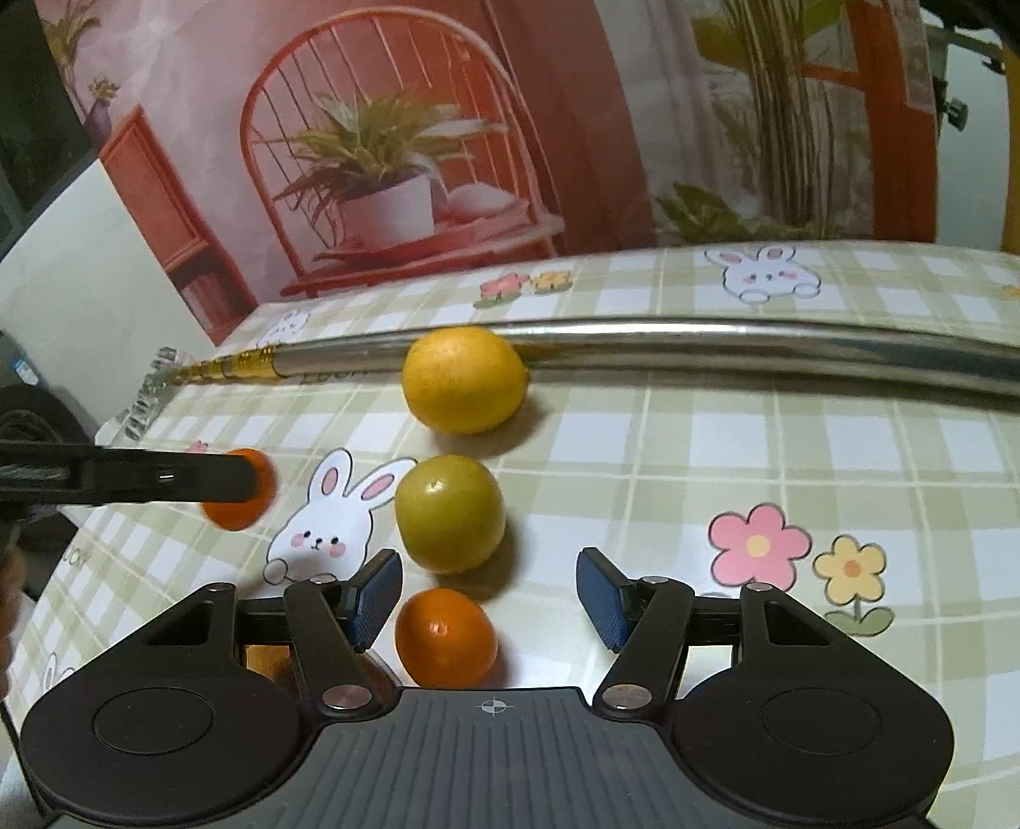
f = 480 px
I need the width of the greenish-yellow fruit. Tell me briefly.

Something like 4.3 centimetres.

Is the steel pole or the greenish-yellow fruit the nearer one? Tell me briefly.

The greenish-yellow fruit is nearer.

